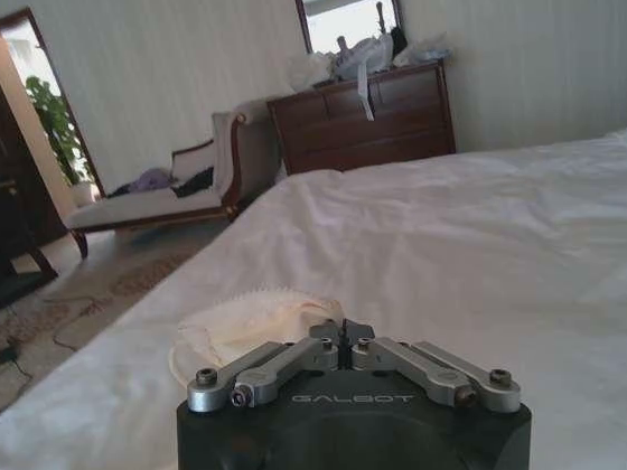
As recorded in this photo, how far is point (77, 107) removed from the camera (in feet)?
13.26

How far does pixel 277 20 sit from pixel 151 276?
80.91 inches

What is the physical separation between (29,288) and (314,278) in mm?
3201

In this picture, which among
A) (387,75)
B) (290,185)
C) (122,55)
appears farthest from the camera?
(122,55)

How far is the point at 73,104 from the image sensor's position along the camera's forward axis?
403.4cm

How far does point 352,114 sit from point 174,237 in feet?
5.94

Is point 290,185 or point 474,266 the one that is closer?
point 474,266

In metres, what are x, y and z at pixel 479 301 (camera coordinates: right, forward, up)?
(0.218, 0.572, -0.087)

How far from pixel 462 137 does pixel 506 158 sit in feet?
6.92

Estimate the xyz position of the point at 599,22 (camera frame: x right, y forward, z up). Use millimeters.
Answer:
(1774, 2676, 1317)

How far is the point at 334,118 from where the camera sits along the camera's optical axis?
2.89 metres

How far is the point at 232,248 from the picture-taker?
1.02 metres

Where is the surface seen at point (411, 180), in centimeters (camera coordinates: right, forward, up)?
(27.1, 121.2, 15.0)

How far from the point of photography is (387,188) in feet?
3.90

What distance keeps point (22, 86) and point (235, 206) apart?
3.32 m

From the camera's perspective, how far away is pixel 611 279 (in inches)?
21.50

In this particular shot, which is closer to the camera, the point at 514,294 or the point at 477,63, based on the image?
the point at 514,294

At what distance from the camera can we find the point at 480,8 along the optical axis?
282.9cm

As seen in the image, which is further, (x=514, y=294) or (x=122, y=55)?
(x=122, y=55)

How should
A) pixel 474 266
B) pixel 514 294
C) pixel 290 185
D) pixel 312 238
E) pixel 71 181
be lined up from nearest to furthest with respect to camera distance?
pixel 514 294 < pixel 474 266 < pixel 312 238 < pixel 290 185 < pixel 71 181

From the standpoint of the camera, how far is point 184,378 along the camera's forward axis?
0.56 metres

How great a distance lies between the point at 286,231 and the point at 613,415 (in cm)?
77.5

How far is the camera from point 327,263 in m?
0.80
